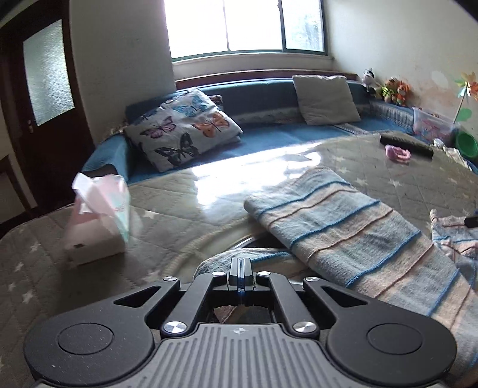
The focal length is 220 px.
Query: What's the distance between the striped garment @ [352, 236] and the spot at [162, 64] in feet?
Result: The distance is about 5.9 feet.
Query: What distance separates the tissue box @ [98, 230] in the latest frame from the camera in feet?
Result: 0.7 feet, roughly.
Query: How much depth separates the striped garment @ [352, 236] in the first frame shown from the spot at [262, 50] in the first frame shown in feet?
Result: The spot at [262, 50] in the first frame shown is farther by 6.4 feet.
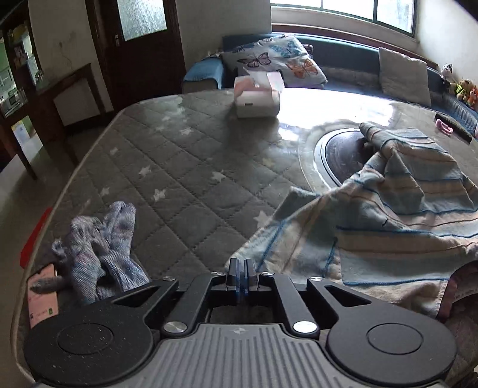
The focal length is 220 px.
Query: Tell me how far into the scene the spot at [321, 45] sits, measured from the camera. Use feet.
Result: It's about 4.5 feet away.
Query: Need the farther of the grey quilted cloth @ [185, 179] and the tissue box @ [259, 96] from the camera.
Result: It's the tissue box.
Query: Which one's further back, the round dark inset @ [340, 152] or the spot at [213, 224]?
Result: Probably the round dark inset @ [340, 152].
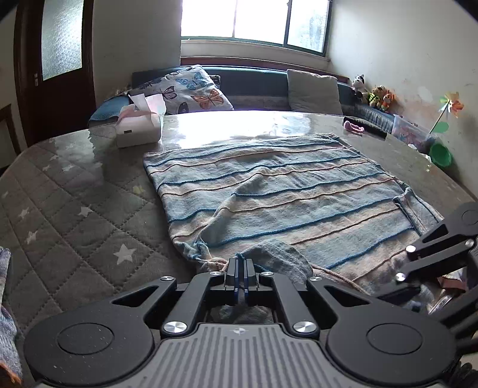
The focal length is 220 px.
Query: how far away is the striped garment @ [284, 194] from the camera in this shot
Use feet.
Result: Somewhere near 0.9 feet.
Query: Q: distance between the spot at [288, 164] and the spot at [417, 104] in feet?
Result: Just about 7.3 feet.
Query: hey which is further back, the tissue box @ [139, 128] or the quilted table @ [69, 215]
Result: The tissue box is further.
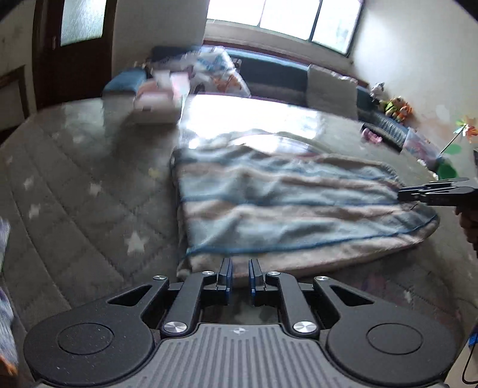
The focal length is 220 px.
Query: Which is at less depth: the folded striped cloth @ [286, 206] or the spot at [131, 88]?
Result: Should be the folded striped cloth @ [286, 206].
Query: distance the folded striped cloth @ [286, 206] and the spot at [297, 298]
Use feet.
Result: Close to 0.6 feet.
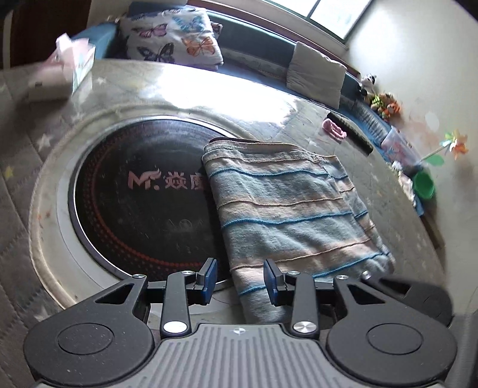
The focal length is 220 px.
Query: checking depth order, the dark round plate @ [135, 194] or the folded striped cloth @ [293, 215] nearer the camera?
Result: I'd say the dark round plate.
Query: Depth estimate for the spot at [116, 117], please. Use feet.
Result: 0.8 feet, roughly.
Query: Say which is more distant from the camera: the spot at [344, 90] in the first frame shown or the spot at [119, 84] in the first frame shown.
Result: My answer is the spot at [344, 90] in the first frame shown.
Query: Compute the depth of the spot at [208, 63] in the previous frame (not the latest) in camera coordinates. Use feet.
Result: Close to 4.3 feet.
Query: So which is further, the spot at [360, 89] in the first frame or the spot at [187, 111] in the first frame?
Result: The spot at [360, 89] in the first frame is deeper.
